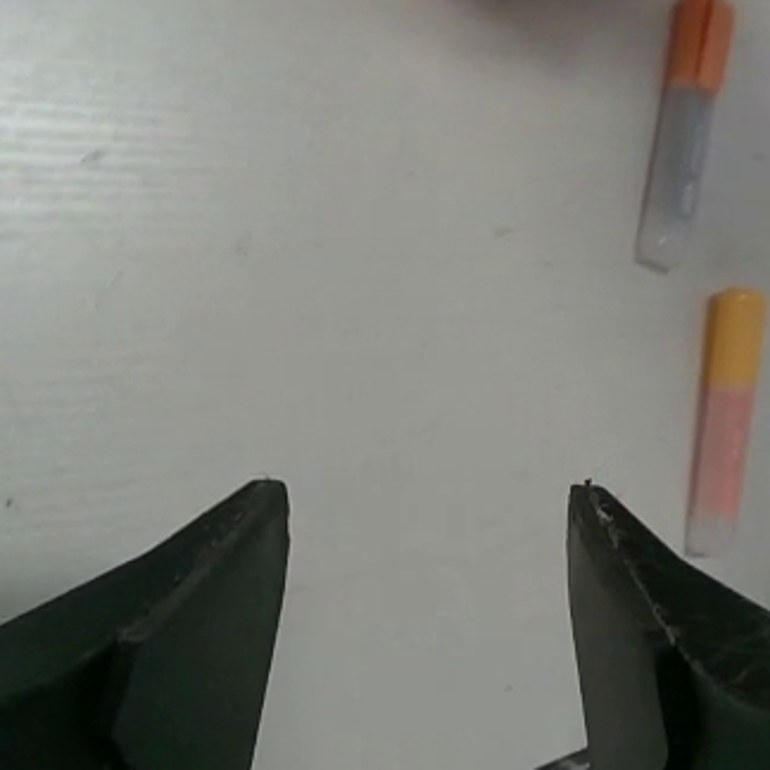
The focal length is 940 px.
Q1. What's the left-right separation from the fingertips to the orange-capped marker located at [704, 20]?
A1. 106 mm right

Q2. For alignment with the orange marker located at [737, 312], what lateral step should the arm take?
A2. 126 mm right

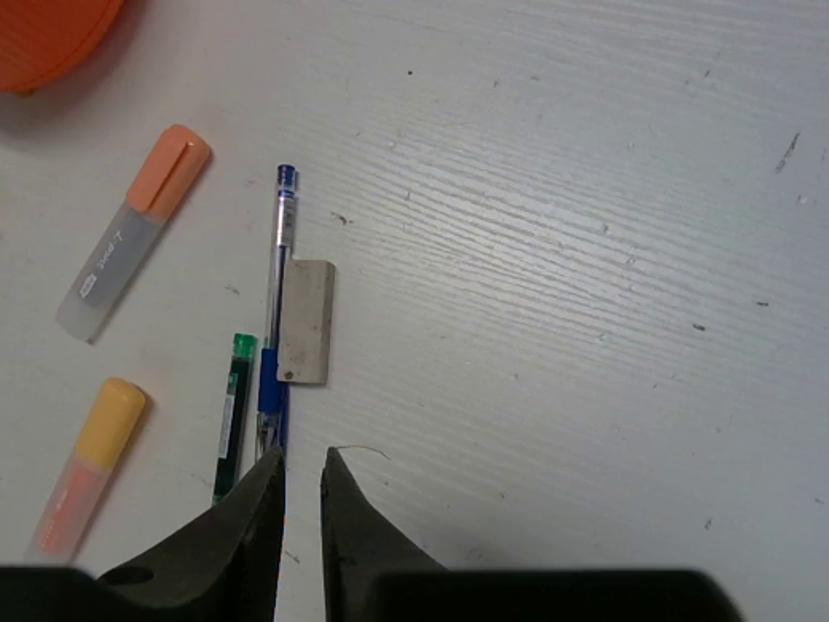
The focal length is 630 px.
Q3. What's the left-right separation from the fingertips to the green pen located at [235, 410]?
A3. 38 mm left

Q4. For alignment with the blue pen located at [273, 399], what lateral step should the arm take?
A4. 20 mm left

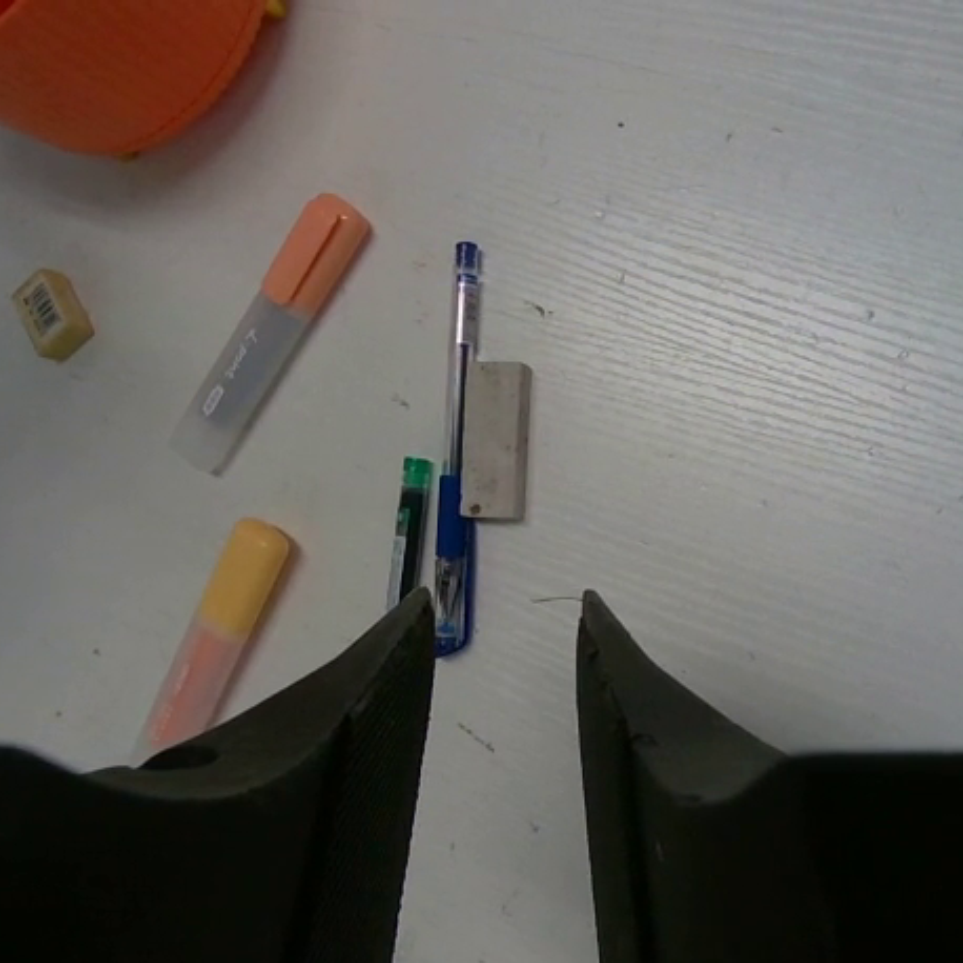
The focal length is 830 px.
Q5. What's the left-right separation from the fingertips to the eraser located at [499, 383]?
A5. 8 mm left

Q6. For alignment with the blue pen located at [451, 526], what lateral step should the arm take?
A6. 26 mm left

